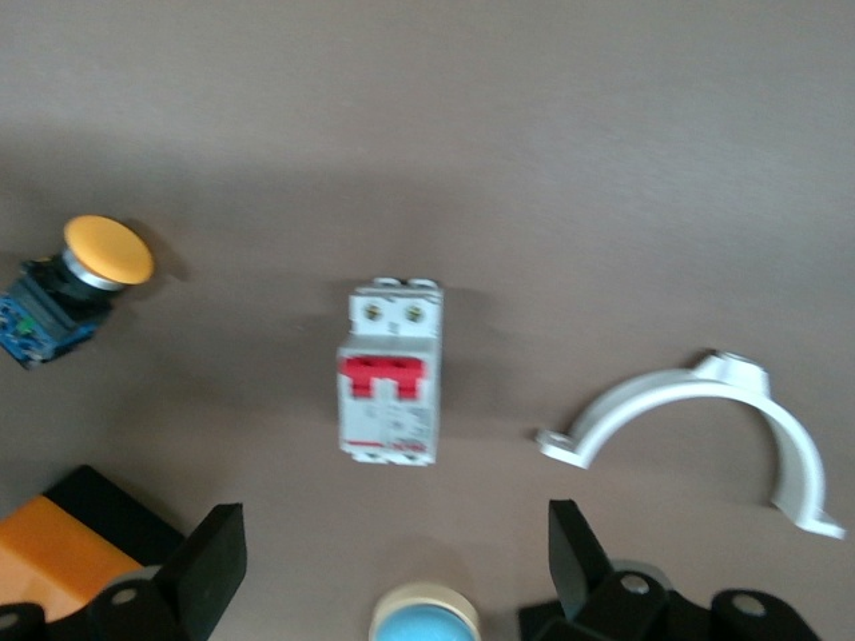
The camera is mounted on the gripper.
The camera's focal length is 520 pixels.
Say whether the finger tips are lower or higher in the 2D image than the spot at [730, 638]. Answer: The finger tips are higher in the 2D image.
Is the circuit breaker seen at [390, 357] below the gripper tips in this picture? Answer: No.
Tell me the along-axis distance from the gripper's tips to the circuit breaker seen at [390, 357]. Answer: The circuit breaker seen at [390, 357]: 38 mm.
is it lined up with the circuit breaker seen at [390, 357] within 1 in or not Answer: no
